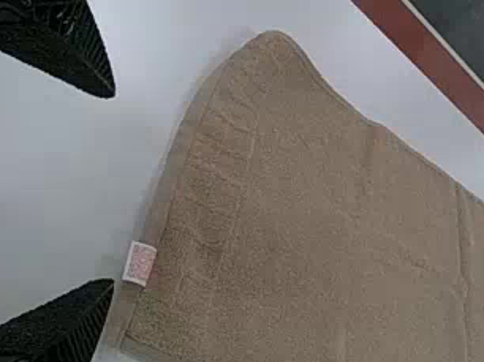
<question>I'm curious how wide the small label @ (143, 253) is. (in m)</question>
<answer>Roughly 0.017 metres</answer>
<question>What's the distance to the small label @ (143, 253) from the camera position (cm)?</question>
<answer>Roughly 24.3 centimetres</answer>
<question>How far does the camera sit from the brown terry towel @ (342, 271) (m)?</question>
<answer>Roughly 0.341 metres</answer>
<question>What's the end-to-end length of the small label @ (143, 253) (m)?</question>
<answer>Roughly 0.026 metres</answer>
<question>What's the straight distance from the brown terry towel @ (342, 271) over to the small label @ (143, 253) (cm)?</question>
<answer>Roughly 19.7 centimetres</answer>
